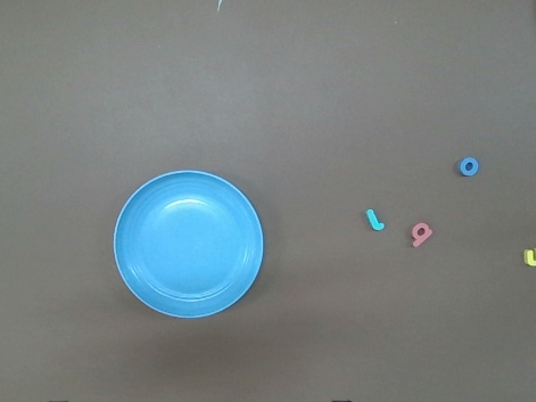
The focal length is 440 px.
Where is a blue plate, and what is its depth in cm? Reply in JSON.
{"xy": [187, 241], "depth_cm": 60.0}
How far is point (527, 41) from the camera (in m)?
0.581
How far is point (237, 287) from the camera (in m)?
0.599
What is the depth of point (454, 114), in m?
0.592
